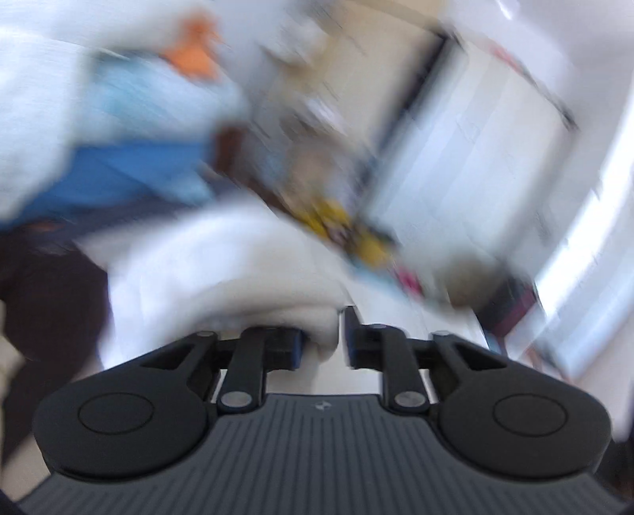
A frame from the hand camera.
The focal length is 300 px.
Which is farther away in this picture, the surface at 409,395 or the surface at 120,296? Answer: The surface at 120,296.
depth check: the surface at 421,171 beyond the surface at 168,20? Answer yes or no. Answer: Yes.
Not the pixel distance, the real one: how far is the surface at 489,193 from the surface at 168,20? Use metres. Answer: 2.02 m.
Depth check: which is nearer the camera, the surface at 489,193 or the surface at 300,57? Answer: The surface at 300,57.
